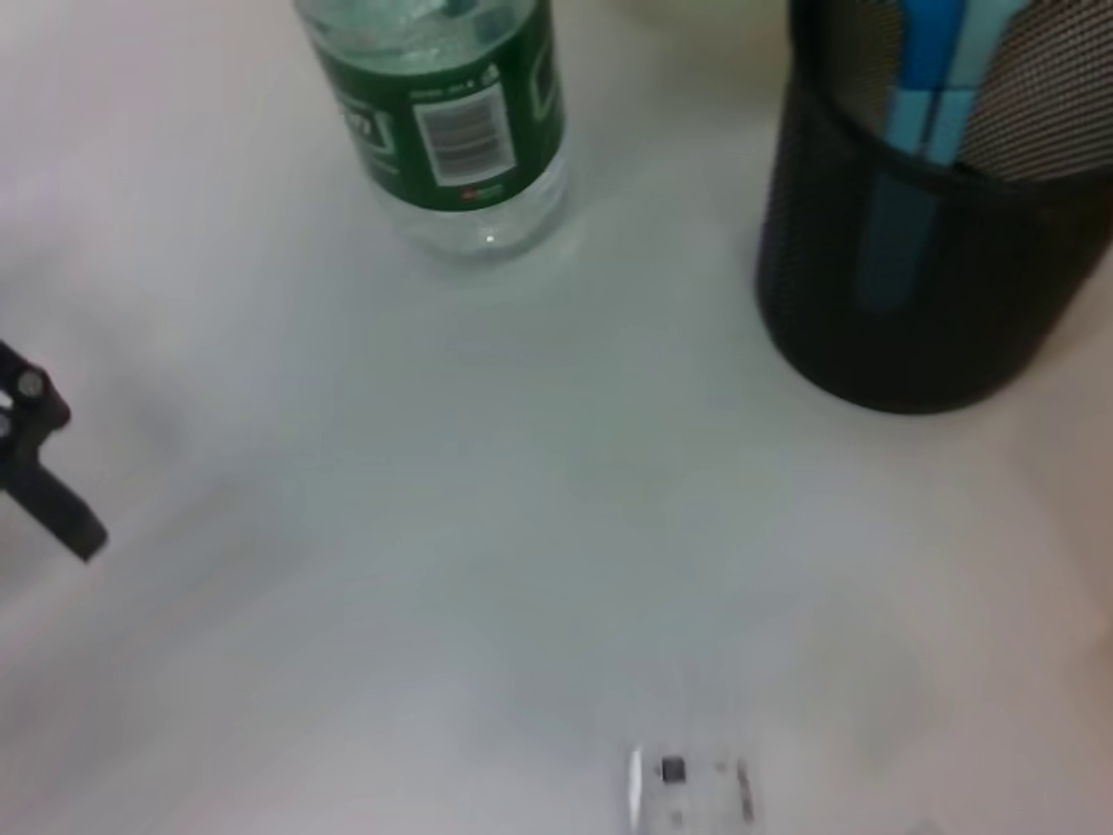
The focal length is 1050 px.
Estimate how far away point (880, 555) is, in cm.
26.7
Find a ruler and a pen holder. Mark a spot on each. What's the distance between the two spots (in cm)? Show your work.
Ruler: pixel (694, 788), depth ≈ 24.8 cm
Pen holder: pixel (926, 244), depth ≈ 21.1 cm
Difference in the image plane ≈ 12.9 cm
Depth difference = 24.8 − 21.1 = 3.7 cm
Distance = √(difference in the image plane² + depth difference²) = √(12.9² + 3.7²) = 13.4 cm
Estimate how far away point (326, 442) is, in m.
0.292
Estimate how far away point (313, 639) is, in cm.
27.0
